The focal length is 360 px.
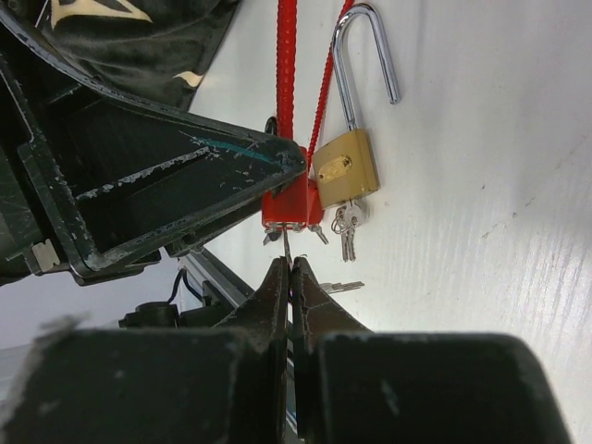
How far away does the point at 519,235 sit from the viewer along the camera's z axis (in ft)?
0.567

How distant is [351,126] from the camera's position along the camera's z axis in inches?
10.03

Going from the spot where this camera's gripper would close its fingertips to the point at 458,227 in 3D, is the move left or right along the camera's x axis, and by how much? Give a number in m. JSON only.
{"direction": "right", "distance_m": 0.093}

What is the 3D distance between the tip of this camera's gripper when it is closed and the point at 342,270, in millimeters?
155

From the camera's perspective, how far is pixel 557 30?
0.150 metres

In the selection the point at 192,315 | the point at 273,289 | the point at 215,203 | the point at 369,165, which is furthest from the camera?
the point at 192,315

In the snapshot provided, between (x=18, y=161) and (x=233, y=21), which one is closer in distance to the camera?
(x=18, y=161)

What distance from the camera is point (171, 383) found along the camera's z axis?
3.1cm

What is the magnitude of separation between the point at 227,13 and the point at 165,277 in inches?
23.04

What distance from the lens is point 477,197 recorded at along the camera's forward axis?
0.189m

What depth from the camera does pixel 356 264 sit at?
28.1 cm

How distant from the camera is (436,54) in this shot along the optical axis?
20.0cm

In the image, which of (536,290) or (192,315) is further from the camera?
(192,315)

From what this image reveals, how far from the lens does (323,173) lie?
0.906 ft

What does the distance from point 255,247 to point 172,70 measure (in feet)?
0.883

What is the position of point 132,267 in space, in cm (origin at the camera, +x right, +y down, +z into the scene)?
(-6.7, 1.8, 14.9)

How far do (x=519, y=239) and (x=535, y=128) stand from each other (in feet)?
0.171

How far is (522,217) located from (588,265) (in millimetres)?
33

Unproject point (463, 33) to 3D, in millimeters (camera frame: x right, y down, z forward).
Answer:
(87, -98, 184)

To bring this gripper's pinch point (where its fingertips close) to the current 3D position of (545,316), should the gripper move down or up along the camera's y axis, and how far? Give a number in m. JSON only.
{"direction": "down", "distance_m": 0.027}

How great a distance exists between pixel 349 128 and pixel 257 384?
23.1 centimetres

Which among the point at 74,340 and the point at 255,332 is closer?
the point at 74,340

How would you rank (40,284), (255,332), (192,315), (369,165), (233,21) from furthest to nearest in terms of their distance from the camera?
(40,284)
(192,315)
(233,21)
(369,165)
(255,332)

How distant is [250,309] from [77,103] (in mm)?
101

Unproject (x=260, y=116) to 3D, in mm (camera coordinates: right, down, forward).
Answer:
(-38, -116, 391)

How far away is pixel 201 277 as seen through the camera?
0.645 m

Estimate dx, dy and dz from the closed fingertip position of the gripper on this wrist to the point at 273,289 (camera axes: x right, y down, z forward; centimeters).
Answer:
(-0.5, 0.2, -4.4)
